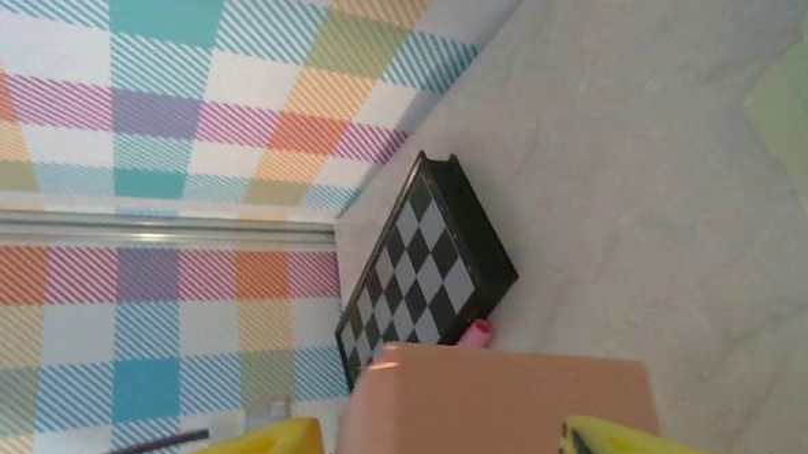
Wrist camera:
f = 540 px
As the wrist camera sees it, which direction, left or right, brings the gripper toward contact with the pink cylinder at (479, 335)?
Right

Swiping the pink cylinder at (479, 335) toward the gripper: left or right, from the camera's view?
Left

